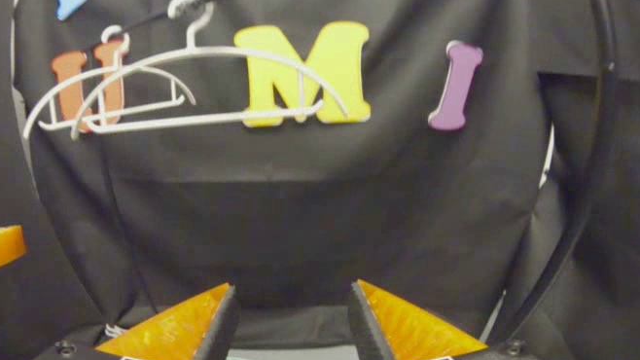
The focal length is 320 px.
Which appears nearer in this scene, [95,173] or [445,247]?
[95,173]

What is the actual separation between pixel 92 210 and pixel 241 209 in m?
0.52

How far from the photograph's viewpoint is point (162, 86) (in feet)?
2.37

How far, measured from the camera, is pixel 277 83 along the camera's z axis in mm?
741

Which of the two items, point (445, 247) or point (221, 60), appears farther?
point (445, 247)

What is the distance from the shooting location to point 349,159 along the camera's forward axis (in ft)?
2.82

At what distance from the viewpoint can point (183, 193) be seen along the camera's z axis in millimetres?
866

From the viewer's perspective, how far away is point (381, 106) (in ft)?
2.65

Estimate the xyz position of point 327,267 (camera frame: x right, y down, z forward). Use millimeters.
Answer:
(30, 349, 1064)

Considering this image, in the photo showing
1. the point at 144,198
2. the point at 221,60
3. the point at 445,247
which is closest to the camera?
the point at 221,60

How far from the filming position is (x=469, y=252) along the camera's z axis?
3.312 feet

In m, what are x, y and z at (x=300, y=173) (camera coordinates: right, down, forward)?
(-0.055, -0.020, 0.868)

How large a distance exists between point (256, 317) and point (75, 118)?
1058 millimetres

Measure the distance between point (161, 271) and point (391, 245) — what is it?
2.724 feet

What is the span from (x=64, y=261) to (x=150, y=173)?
1.701ft

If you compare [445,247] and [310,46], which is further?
[445,247]

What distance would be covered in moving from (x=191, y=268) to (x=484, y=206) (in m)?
1.03

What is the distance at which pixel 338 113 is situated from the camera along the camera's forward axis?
31.41 inches

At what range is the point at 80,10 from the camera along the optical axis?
574 millimetres

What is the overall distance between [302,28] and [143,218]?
0.80 meters

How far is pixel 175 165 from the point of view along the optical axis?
82.7 cm

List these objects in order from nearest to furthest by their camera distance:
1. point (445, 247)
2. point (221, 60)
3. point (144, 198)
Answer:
point (221, 60) < point (144, 198) < point (445, 247)

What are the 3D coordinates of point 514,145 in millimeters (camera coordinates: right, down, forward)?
(623, -116, 855)
